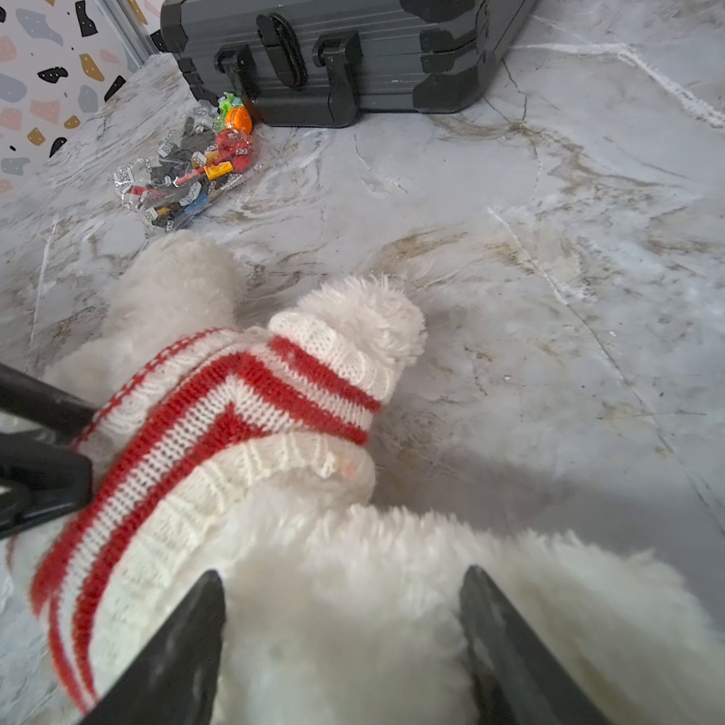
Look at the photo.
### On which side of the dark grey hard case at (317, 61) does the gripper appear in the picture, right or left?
right

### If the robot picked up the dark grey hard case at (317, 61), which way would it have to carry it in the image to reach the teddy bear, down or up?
down

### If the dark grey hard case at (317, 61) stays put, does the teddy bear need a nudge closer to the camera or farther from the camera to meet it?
farther

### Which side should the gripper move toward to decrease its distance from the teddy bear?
left

